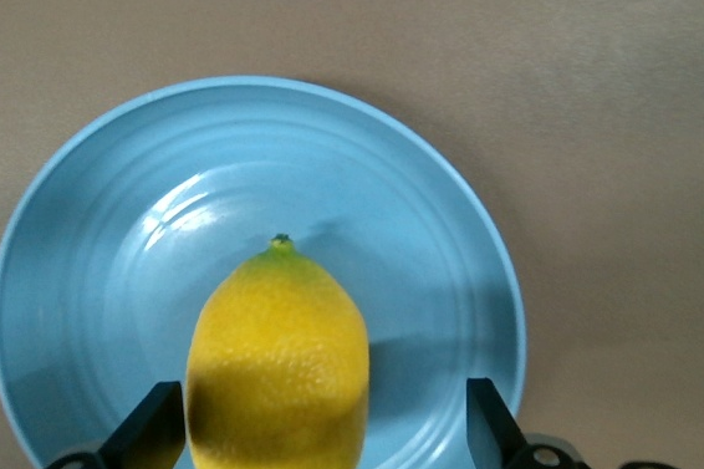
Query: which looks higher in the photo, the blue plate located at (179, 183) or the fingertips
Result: The blue plate located at (179, 183).
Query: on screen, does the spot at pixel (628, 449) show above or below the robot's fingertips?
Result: Below.
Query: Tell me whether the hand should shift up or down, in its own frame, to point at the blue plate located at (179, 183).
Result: Up.
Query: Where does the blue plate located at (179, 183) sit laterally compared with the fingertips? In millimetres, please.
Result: 57 millimetres left.
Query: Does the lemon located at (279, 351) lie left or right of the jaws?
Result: Left.
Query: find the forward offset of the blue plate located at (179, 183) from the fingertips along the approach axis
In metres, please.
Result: 0.028 metres.
